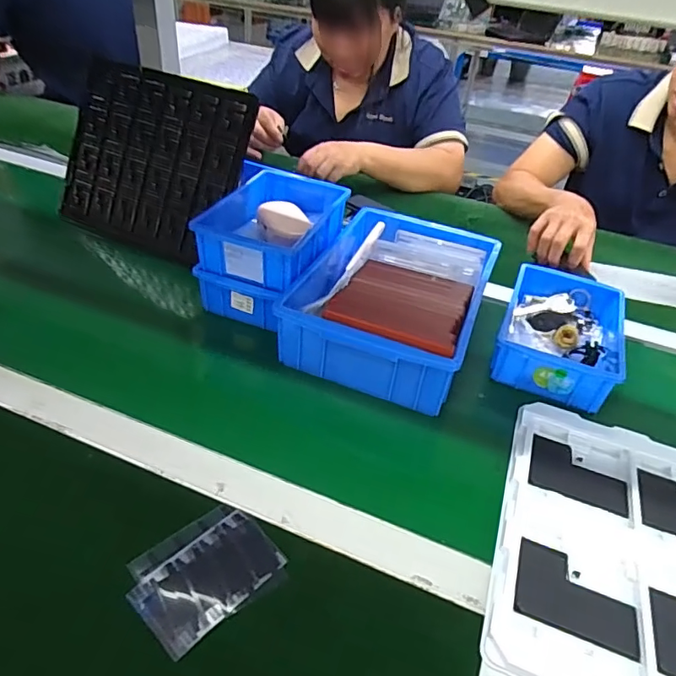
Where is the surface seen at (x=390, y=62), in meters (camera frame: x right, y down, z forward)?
(0.108, -0.568, 1.046)

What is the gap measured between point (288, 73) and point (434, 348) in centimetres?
86.5

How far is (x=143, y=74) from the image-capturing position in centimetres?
74.0

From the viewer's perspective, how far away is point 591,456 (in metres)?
0.515

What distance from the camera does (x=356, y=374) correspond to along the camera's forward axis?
0.553 meters

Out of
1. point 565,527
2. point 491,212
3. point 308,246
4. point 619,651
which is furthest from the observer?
point 491,212

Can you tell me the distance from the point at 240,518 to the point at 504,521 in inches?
8.94

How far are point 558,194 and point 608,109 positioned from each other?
22.5 centimetres

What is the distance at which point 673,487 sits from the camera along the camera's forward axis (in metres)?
0.495

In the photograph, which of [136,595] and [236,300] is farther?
[236,300]

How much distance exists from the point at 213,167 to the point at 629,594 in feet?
2.219

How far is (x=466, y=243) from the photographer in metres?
0.705

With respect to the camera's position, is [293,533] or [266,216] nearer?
[293,533]

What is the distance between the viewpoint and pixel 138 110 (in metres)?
0.748

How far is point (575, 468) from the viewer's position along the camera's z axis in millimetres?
503

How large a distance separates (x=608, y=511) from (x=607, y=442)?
0.282 ft

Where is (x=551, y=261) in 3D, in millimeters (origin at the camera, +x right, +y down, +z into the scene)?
(320, -115, 760)

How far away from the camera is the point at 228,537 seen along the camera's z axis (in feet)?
1.370

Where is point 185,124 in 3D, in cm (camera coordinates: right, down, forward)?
(-21.8, -30.5, 72.7)

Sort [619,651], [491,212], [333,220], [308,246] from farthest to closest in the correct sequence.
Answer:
[491,212] > [333,220] > [308,246] > [619,651]

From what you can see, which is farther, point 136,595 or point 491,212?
point 491,212

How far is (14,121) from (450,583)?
1192mm

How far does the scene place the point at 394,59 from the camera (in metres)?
1.038
